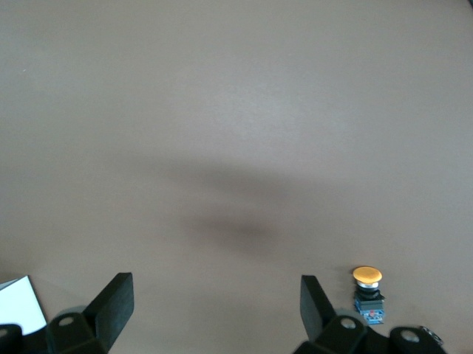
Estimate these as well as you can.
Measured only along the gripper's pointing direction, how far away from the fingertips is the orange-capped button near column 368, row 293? approximately 0.240 m
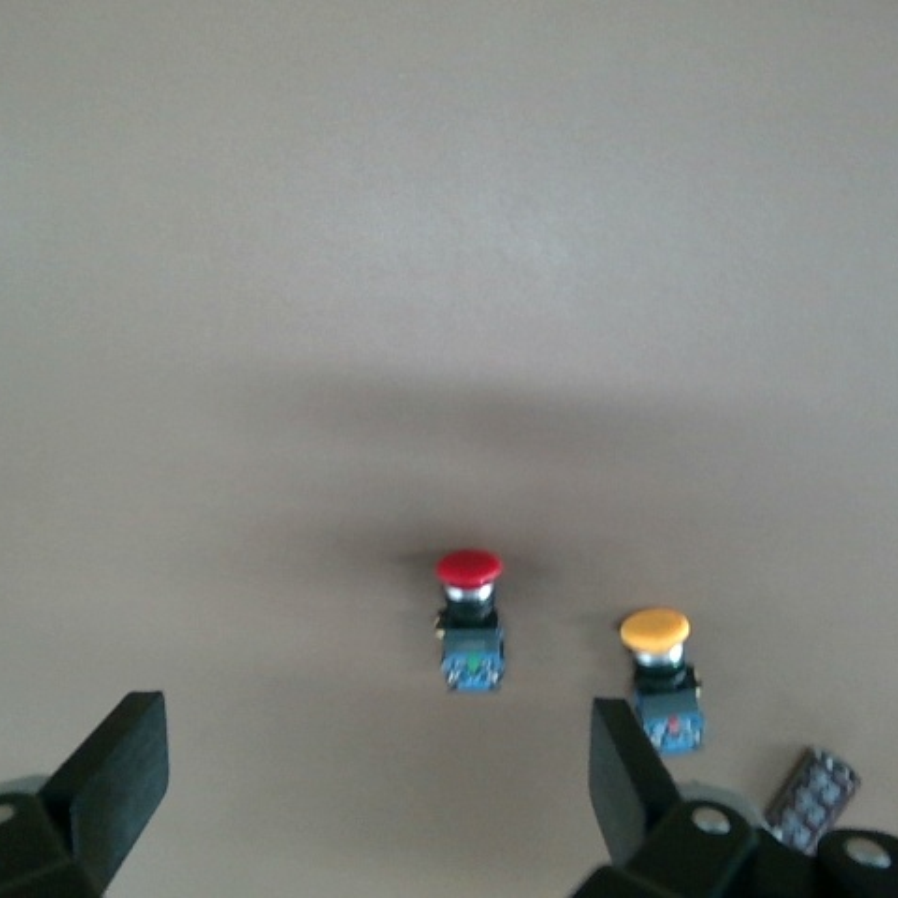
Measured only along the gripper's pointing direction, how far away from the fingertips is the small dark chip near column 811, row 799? approximately 0.243 m
